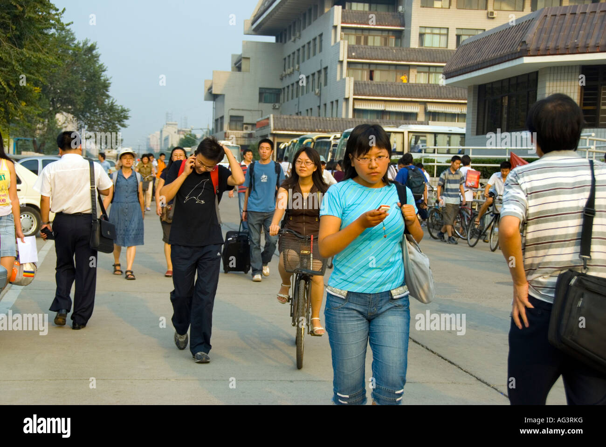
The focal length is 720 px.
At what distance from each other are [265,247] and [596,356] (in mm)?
8019

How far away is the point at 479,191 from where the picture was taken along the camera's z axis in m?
19.9

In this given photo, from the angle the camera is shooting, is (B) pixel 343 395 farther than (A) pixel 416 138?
No

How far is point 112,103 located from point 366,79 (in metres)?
22.2

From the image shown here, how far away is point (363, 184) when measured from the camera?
3684 millimetres

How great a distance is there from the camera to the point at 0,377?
543cm

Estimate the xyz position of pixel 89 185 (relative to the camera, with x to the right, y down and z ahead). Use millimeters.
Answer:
(-2134, -385, 7250)

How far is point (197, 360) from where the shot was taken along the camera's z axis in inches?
238

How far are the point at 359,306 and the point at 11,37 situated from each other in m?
20.0

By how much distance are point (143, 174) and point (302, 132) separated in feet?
132

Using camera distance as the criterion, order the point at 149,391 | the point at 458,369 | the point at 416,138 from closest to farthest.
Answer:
1. the point at 149,391
2. the point at 458,369
3. the point at 416,138

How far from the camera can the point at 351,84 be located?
59.8 metres

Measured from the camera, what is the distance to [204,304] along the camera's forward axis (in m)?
6.03

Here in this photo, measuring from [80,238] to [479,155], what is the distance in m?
23.8

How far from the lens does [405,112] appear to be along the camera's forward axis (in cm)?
6125

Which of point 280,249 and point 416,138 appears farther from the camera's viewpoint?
point 416,138

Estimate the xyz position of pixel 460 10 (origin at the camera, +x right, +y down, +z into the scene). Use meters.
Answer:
(12.88, -17.37, 59.16)

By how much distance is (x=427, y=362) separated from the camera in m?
6.28

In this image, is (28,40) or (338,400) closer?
(338,400)

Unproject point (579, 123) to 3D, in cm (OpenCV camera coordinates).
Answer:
(125, -45, 326)

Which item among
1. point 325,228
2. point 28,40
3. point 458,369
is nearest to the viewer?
point 325,228

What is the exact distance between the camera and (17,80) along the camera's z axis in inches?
813

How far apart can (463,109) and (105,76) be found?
1203 inches
